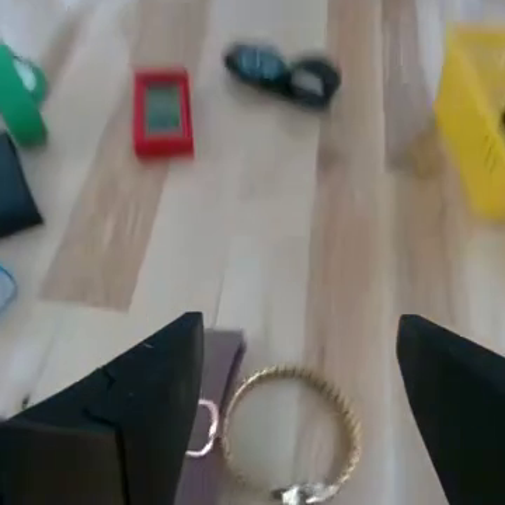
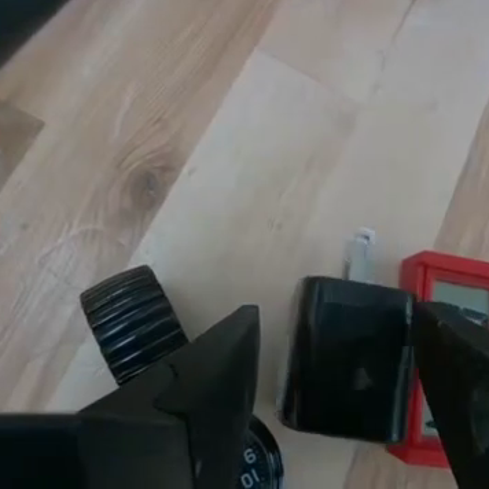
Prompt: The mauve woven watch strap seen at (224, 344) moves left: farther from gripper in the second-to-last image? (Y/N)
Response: Y

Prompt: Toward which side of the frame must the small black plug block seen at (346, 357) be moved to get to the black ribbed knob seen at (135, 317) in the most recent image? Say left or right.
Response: left

